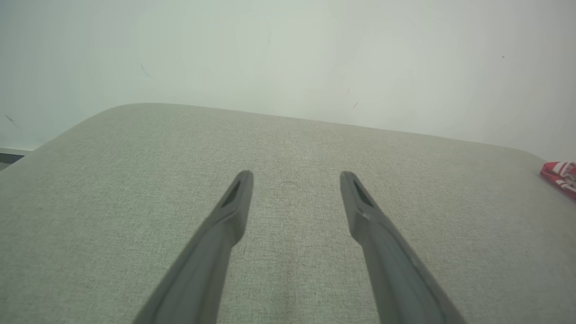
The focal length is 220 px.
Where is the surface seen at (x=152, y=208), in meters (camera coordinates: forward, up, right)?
(0.218, -0.037, -0.138)

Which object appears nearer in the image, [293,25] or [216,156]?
[216,156]

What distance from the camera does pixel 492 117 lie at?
2.229 feet

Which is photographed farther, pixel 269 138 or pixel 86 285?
pixel 269 138

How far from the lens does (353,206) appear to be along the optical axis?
0.286 feet

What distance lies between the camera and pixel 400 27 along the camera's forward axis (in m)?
0.538

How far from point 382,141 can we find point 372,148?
0.181 feet

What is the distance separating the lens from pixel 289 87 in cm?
61.3

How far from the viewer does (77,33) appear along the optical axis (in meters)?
0.502

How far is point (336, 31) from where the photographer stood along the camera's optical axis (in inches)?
21.27

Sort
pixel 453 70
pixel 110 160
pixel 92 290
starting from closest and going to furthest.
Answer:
pixel 92 290, pixel 110 160, pixel 453 70

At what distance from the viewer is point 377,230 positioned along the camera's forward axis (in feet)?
0.244

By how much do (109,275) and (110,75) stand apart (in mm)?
626

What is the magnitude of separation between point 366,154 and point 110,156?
37.0 cm

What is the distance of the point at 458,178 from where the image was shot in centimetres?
33.1

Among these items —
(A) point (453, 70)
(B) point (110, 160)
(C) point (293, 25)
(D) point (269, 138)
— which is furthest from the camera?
(A) point (453, 70)

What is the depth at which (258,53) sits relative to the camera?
0.560 m

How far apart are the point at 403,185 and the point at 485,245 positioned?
11.1cm

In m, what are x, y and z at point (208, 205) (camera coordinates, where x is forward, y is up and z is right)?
(0.229, -0.036, -0.084)

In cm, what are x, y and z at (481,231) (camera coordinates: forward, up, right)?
(24.8, -7.1, 23.4)

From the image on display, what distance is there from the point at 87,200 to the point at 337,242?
0.261m

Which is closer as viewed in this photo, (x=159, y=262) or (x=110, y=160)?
(x=159, y=262)

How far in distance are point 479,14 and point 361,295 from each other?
2.478ft
